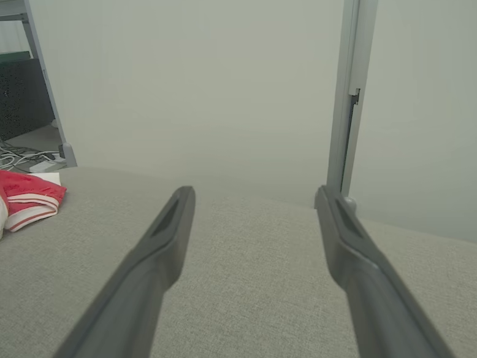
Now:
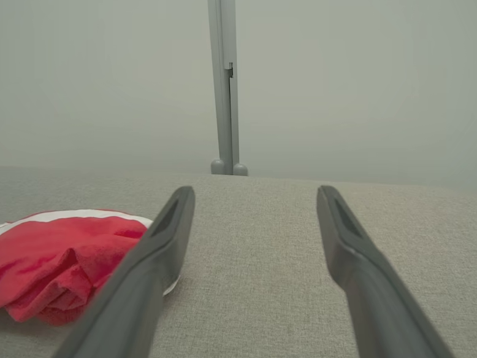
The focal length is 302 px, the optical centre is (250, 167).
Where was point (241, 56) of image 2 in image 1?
[369, 84]
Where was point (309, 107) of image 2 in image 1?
[448, 146]
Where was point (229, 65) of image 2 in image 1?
[356, 91]
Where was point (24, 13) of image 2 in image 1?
[160, 30]
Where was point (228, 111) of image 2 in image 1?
[344, 140]
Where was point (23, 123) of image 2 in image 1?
[143, 130]
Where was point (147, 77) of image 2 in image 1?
[264, 97]
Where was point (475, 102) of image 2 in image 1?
out of view
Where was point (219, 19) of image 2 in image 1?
[352, 41]
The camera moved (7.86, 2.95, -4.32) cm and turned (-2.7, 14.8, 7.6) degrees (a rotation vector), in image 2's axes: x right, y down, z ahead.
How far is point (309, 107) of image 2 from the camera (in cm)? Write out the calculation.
Match in image 1: (448, 146)
Lens distortion: small
Without the rotation = (448, 146) rotated by (2.7, -14.8, -7.6) degrees = (347, 117)
Parallax in x = 347 - 309 = 38 px
Pixels from centre = 347 - 250 = 97 px
Depth = (focal length × move right - pixels from centre × move ahead) / parallax = (302 × 7.86 - 97 × (-4.32)) / 38 = (2373.72 - (-419.04)) / 38 = 2792.76 / 38 = 73.5 cm
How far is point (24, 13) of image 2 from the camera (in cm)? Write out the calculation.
Match in image 1: (160, 30)
Lens distortion: too large to triangulate
Depth by eye ≈ 72.7 cm
